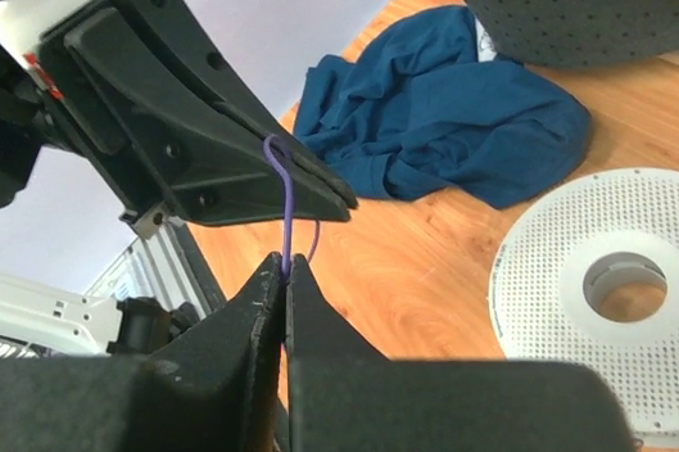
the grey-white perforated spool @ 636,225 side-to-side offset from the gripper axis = Right by 25 cm
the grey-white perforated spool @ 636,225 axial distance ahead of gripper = 17 cm
